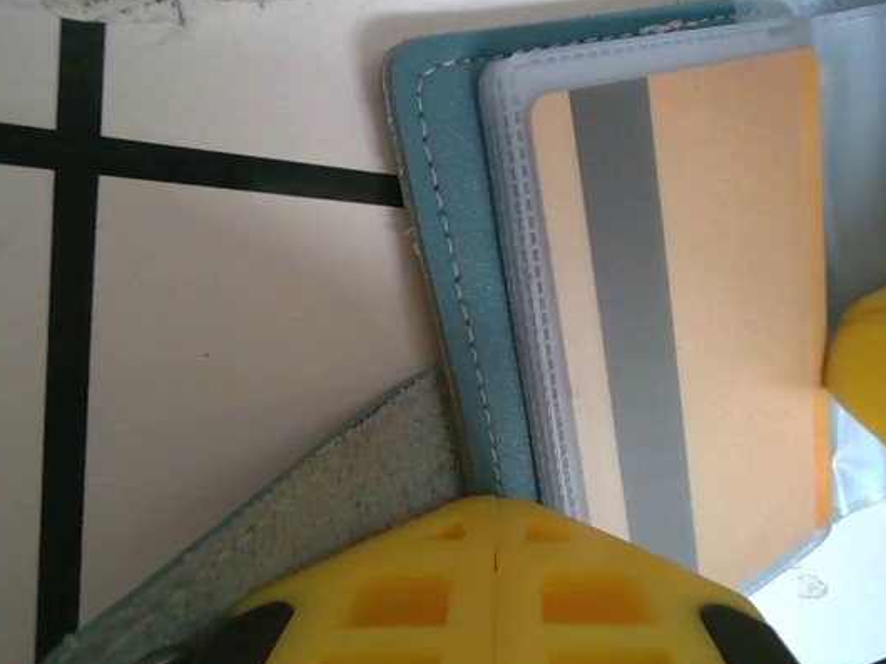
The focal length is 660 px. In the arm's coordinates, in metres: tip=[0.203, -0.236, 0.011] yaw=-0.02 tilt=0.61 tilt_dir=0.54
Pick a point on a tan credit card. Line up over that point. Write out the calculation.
Tan credit card: pixel (707, 270)
Spot straight below the gripper: (483, 519)
Offset right in the image ~ 0.031 m
Offset up in the image ~ 0.036 m
Image right, in the arm's axes = (cos(yaw), sin(yaw)) = (cos(-0.02), sin(-0.02)) = (1.000, -0.020)
Image up, in the arm's axes = (-sin(yaw), cos(yaw)) = (0.020, 1.000)
Move = offset right * image right + offset up * image up = 0.031 * (1.000, -0.020) + 0.036 * (0.020, 1.000) = (0.032, 0.035) m
Goal = tip + move = (0.203, -0.236) + (0.032, 0.035) = (0.235, -0.201) m
Length of the move = sqrt(0.032**2 + 0.035**2) = 0.047 m
Lined up before the move (within 0.02 m)? 0.047 >= 0.02, so no
